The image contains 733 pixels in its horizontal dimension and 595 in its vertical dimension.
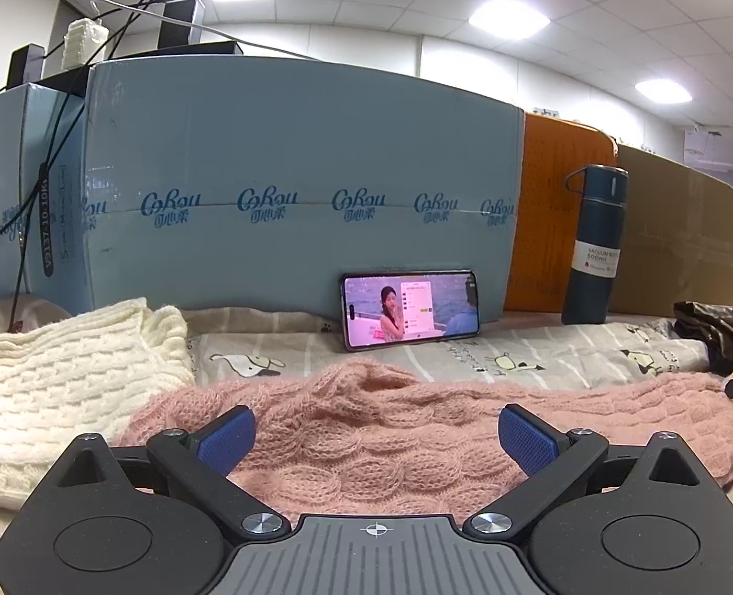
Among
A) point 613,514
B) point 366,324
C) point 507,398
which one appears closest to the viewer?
point 613,514

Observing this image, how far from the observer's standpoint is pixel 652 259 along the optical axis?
52.4 cm

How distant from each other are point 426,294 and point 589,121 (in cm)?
492.9

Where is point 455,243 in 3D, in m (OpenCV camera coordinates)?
(0.096, -0.059, 0.415)

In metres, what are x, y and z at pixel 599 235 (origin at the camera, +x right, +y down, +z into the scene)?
(0.292, -0.081, 0.428)

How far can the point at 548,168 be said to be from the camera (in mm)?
475

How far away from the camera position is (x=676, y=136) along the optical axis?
13.518 ft

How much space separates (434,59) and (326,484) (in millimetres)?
4271

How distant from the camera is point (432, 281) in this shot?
40.6cm

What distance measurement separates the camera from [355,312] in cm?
37.0

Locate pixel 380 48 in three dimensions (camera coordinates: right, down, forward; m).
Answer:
(0.122, -2.556, 3.429)

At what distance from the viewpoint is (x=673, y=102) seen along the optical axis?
3.322 m

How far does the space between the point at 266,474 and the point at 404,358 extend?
205 mm

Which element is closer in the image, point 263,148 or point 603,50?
point 263,148

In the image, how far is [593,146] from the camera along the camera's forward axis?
1.474ft

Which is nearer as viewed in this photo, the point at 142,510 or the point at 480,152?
the point at 142,510

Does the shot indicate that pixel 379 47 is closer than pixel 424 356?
No

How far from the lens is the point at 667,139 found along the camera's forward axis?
4.122 metres

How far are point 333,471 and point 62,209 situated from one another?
39.3 cm

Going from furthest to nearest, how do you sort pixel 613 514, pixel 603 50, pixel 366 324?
pixel 603 50 → pixel 366 324 → pixel 613 514

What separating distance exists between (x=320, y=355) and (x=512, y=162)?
0.307 meters

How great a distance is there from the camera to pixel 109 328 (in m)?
0.231

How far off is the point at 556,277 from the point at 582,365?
0.230 m
